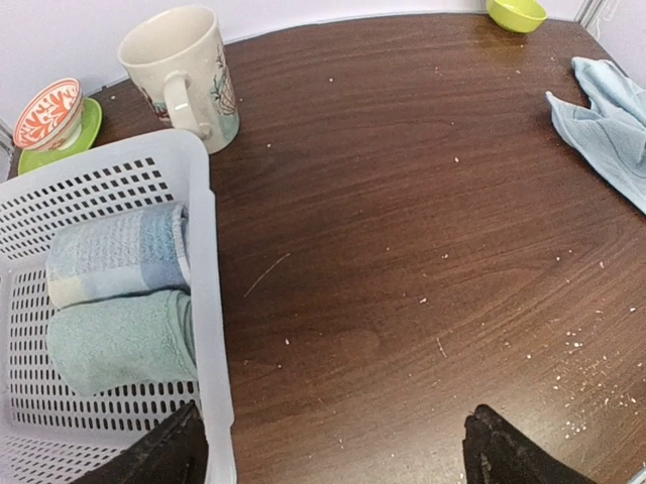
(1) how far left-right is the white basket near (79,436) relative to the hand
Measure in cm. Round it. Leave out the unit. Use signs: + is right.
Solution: -24
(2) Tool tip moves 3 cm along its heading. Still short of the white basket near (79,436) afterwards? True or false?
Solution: true
